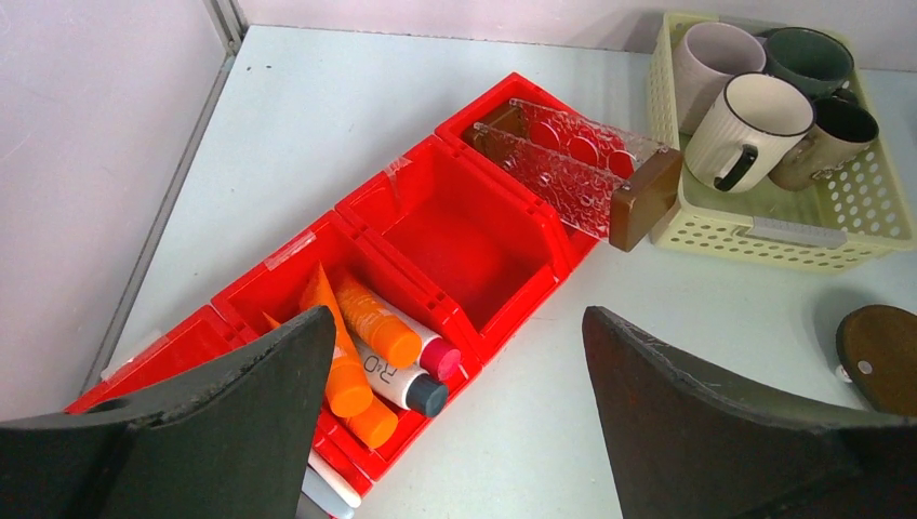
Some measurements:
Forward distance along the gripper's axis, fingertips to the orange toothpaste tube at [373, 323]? 4.1 in.
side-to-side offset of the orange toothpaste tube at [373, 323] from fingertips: 2.5 in to the left.
